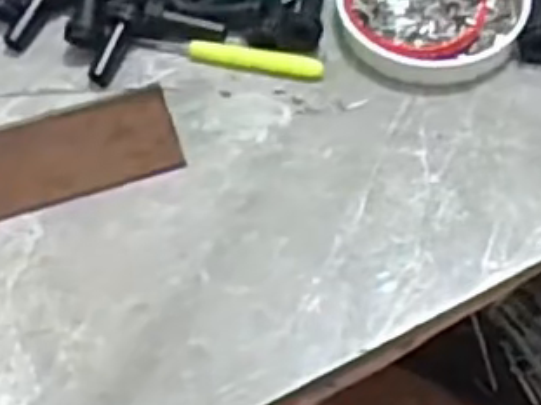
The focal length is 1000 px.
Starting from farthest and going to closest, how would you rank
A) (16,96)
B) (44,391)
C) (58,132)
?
1. (16,96)
2. (58,132)
3. (44,391)

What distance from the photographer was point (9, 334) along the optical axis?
0.404 meters

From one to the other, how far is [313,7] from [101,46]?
0.339 ft

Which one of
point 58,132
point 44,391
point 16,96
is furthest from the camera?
point 16,96

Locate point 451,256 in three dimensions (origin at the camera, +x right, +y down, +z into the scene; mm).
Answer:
(75, 22, 409)

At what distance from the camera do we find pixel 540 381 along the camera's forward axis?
47.04 inches

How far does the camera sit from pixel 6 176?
0.433m

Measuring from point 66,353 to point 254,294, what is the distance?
0.077 m

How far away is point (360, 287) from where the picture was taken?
0.404 m

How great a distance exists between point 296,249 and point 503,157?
0.102 metres

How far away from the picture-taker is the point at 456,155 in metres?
0.438

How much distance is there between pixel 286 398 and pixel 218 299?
50mm

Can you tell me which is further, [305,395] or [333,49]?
[333,49]

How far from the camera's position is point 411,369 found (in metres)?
1.230

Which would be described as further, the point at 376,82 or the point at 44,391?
the point at 376,82

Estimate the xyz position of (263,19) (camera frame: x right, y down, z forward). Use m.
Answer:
(-0.003, -0.086, 0.475)

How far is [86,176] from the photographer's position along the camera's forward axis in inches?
17.22

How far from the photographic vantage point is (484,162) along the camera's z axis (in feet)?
1.426

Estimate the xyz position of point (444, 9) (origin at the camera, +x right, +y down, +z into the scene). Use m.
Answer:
(0.084, -0.093, 0.478)

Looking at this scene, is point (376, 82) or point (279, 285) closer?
point (279, 285)

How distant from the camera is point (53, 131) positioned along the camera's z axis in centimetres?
42.9

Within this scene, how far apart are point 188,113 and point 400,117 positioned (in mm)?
97

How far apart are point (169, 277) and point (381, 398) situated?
85.5 centimetres
